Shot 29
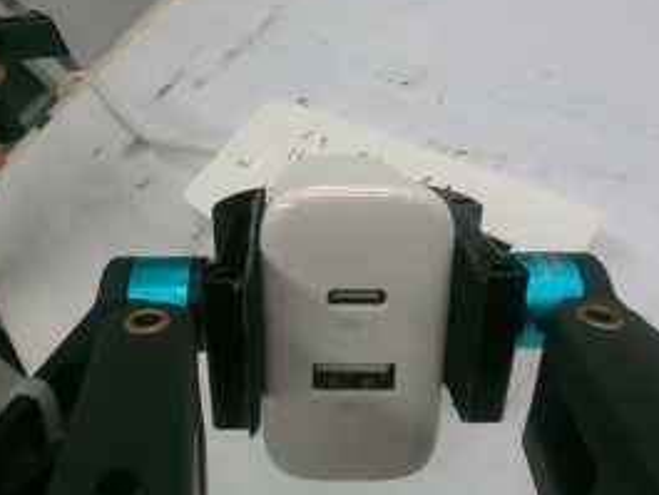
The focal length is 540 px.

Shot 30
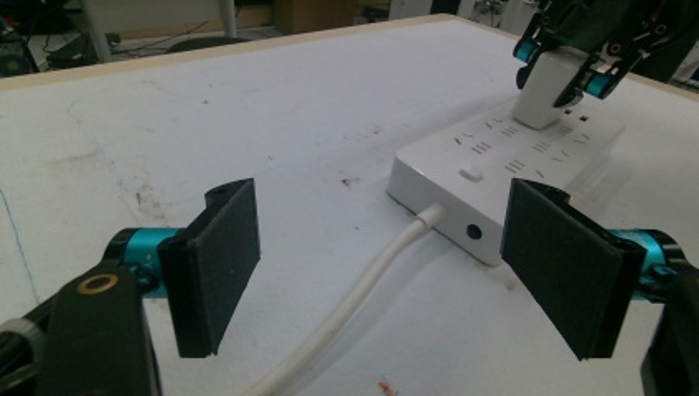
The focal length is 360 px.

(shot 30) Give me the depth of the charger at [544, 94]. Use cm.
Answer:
roughly 26.2 centimetres
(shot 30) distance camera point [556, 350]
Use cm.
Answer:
roughly 16.7 centimetres
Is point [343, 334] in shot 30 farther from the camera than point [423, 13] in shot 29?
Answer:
nope
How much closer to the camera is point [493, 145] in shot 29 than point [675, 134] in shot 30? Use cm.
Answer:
9.2 centimetres
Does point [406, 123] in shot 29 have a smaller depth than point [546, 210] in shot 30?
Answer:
nope
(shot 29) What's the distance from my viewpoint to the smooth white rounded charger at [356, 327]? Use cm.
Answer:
roughly 9.5 centimetres
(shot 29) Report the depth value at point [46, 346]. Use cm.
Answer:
roughly 35.0 centimetres
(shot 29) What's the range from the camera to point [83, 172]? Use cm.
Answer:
roughly 46.0 centimetres
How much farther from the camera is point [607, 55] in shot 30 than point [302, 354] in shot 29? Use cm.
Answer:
14.6 centimetres
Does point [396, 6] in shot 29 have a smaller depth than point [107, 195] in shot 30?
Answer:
nope
